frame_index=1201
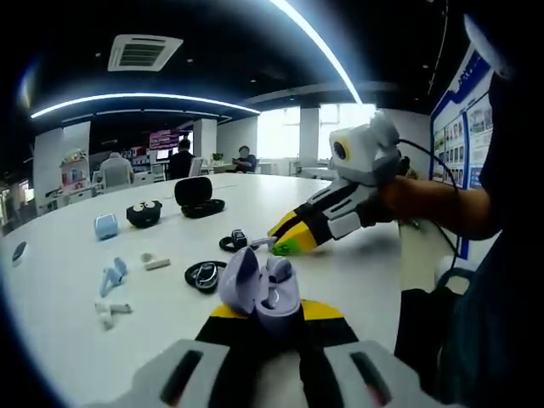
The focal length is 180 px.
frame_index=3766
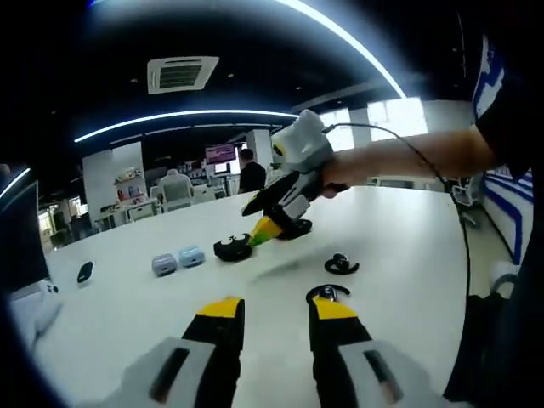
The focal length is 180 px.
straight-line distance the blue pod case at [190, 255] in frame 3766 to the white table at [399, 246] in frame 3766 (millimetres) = 361
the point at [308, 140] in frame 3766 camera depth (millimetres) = 227
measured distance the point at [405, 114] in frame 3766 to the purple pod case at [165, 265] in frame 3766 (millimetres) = 5029
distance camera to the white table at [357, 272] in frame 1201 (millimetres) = 160
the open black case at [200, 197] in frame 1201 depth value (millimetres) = 352
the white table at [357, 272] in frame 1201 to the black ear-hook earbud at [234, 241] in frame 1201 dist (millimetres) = 143
